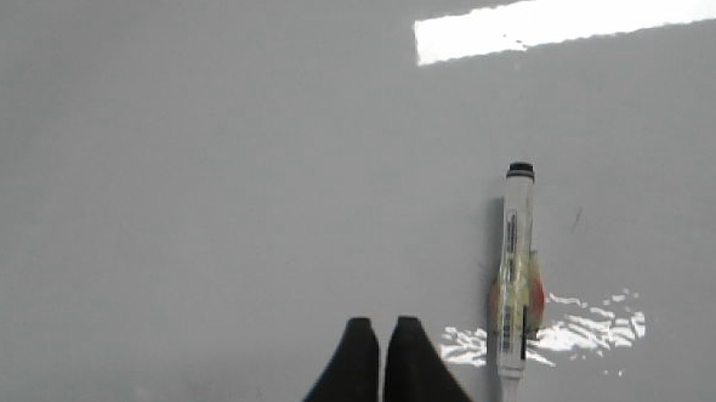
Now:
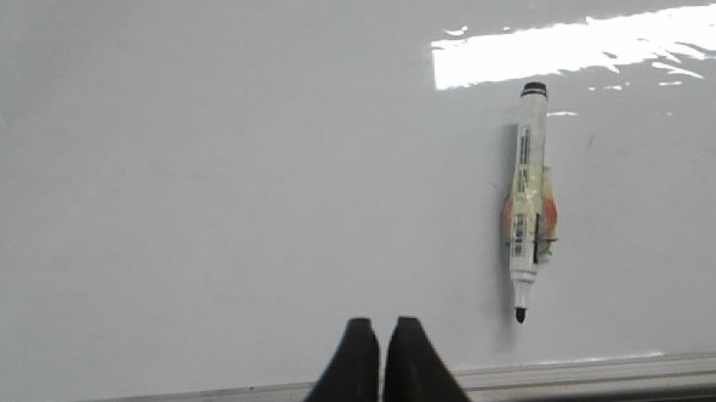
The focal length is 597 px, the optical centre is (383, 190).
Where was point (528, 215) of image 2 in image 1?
[515, 308]
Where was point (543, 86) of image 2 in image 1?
[529, 168]
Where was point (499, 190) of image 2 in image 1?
[485, 270]
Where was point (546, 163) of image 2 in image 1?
[533, 246]
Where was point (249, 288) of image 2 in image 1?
[230, 382]
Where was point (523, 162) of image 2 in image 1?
[510, 249]
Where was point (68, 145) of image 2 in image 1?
[33, 226]
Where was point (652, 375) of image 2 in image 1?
out of view
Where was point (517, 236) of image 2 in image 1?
[505, 330]
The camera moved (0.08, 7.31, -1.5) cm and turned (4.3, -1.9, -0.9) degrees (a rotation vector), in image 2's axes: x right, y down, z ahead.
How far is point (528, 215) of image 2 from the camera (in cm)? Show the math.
Match in image 1: (515, 308)
Lens distortion: small
Corrected for the turn = (515, 308) rotated by (-4.3, 1.9, 0.9) degrees = (536, 359)
Disparity in y = 359 − 215 = 144 px
Pixels from centre = 359 − 190 = 169 px
Depth = (focal length × move down − pixels from centre × move ahead) / disparity = (597 × 7.31 − 169 × (-1.5)) / 144 = (4364.07 − (-253.5)) / 144 = 4617.57 / 144 = 32.1 cm
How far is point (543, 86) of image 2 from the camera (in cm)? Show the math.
Match in image 1: (529, 168)
Lens distortion: small
Corrected for the turn = (529, 168) rotated by (-4.3, 1.9, 0.9) degrees = (550, 215)
Disparity in y = 215 − 86 = 129 px
Pixels from centre = 215 − 190 = 25 px
Depth = (focal length × move down − pixels from centre × move ahead) / disparity = (597 × 7.31 − 25 × (-1.5)) / 129 = (4364.07 − (-37.5)) / 129 = 4401.57 / 129 = 34.1 cm
